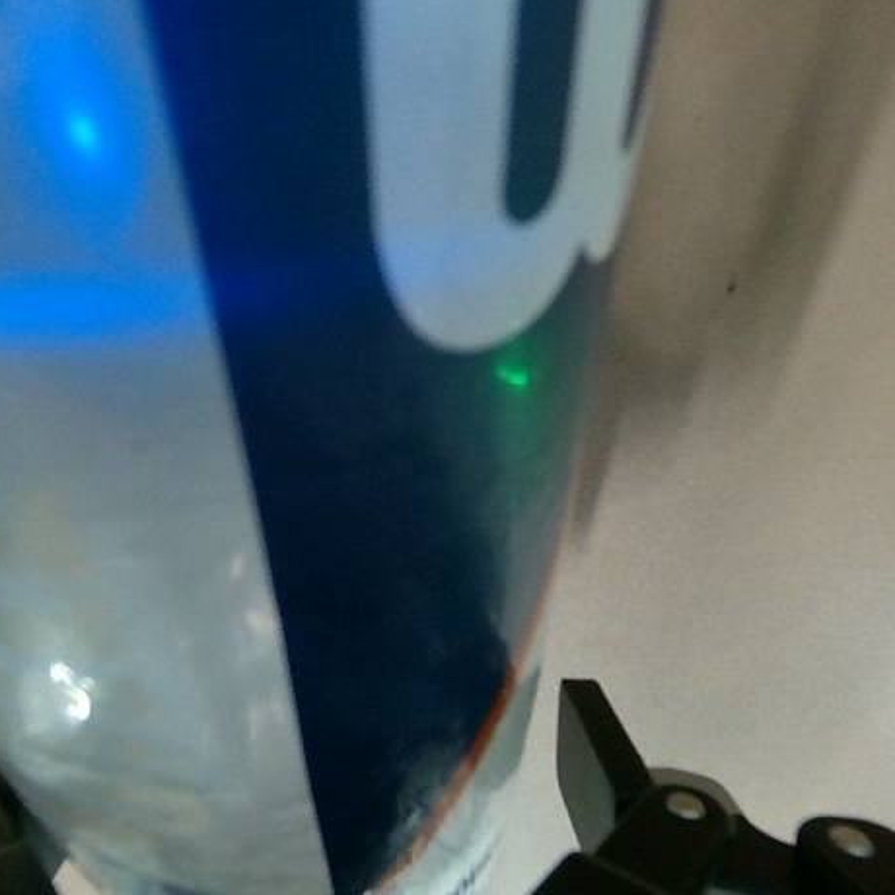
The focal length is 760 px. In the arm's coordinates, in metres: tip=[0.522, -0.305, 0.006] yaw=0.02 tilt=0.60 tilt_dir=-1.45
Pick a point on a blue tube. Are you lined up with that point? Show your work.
Blue tube: pixel (248, 409)
Spot straight below the gripper: (340, 721)
Offset right in the image ≈ -0.008 m
Offset up in the image ≈ 0.085 m
Image right, in the arm's axes = (cos(yaw), sin(yaw)) = (cos(0.02), sin(0.02)) = (1.000, 0.020)
Image up, in the arm's axes = (-sin(yaw), cos(yaw)) = (-0.020, 1.000)
Move = offset right * image right + offset up * image up = -0.008 * (1.000, 0.020) + 0.085 * (-0.020, 1.000) = (-0.010, 0.085) m
Goal = tip + move = (0.522, -0.305) + (-0.010, 0.085) = (0.512, -0.220) m
Distance to move = sqrt((-0.010)^2 + 0.085^2) = 0.086 m
Lined up (within 0.02 m)? 0.086 >= 0.02, so no
